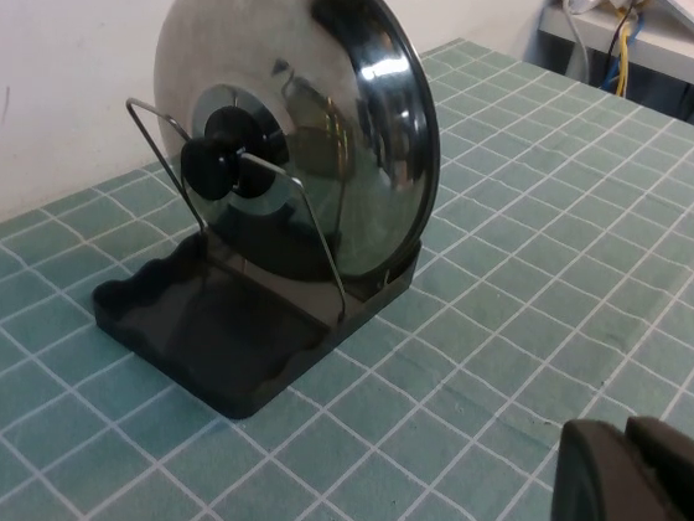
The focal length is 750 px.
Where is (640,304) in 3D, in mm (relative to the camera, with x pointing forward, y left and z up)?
(601, -231, -35)

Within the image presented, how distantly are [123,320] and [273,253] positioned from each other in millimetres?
115

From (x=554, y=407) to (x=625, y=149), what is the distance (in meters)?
0.426

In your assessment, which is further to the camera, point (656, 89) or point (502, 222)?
point (656, 89)

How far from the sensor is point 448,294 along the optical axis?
0.584 m

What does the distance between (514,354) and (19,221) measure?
40.1 centimetres

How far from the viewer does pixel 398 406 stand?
483 millimetres

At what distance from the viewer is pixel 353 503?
419 mm

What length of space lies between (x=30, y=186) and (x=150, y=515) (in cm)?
32.5

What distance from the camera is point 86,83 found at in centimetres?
60.0

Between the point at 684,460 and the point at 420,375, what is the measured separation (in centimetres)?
41.5

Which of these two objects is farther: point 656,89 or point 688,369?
point 656,89

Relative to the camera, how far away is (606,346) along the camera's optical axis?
0.554m

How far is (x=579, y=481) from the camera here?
0.100 m

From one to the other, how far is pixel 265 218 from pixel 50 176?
0.765ft

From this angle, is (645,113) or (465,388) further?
(645,113)

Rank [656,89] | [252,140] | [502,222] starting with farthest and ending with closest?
[656,89]
[502,222]
[252,140]

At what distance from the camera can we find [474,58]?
99.0 cm

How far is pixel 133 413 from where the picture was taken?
45.3 centimetres

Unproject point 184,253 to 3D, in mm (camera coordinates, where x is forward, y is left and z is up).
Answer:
(580, 127, 5)

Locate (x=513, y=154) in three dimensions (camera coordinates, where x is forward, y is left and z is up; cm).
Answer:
(78.6, -17.2, 10.9)

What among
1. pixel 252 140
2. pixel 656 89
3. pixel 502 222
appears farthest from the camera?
pixel 656 89

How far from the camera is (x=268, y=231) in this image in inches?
19.64
